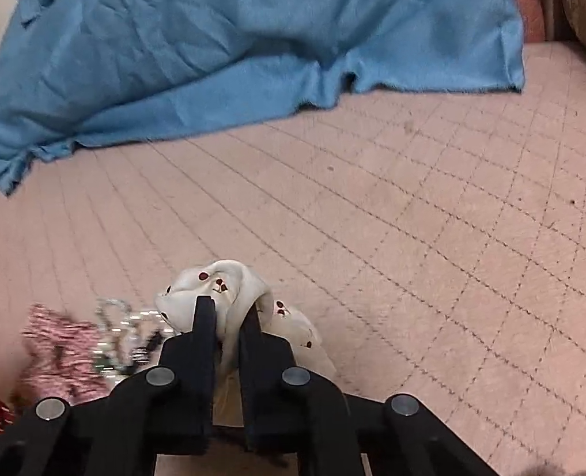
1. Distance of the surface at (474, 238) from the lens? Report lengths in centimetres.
Around 22.6 cm.
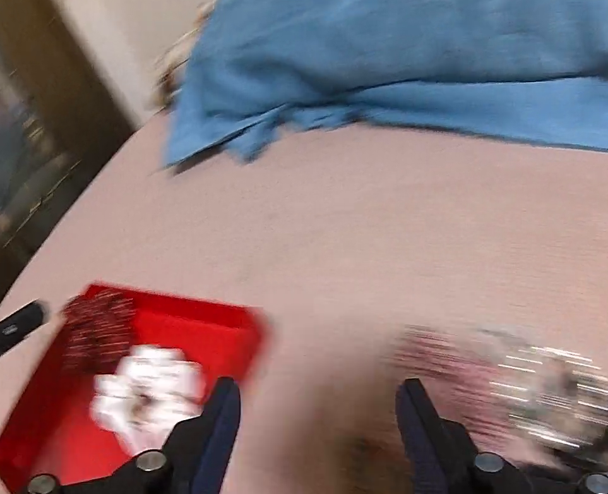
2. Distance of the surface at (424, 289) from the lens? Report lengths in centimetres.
Around 27.3 cm.
